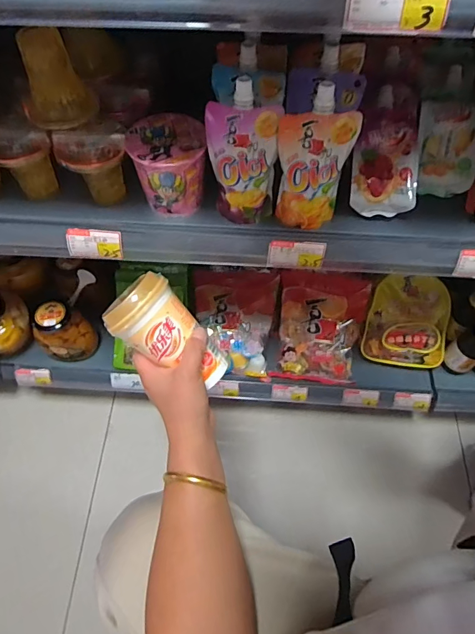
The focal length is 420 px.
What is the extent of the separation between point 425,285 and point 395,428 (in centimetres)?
35.8

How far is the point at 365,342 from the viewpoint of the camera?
2.852ft

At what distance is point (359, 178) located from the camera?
525 millimetres

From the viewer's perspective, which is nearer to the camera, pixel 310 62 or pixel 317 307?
pixel 310 62

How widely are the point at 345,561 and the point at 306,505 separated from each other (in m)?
0.368

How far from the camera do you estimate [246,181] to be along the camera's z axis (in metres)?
0.493

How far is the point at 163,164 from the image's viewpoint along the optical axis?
46.8cm

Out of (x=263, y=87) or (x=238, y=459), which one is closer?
(x=263, y=87)

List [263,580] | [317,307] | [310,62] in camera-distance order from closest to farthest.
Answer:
[263,580] → [310,62] → [317,307]

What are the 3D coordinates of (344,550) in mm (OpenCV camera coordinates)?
(137, 299, 535)

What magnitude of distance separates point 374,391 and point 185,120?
2.087 ft

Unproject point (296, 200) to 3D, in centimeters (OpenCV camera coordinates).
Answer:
(7.2, -14.2, 51.0)

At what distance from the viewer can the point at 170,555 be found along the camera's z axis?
0.385 m

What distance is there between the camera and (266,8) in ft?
0.986

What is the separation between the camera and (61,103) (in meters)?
0.497

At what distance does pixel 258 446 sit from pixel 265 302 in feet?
1.068

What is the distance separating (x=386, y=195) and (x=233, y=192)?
193mm

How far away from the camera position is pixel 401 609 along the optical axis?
30.0 cm

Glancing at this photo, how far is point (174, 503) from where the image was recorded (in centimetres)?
40.6

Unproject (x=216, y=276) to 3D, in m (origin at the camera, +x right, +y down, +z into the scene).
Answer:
(-0.044, -0.084, 0.861)

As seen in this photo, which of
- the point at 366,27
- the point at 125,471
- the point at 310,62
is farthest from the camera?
the point at 125,471

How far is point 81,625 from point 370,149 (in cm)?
99.3

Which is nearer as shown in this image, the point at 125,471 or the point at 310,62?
the point at 310,62
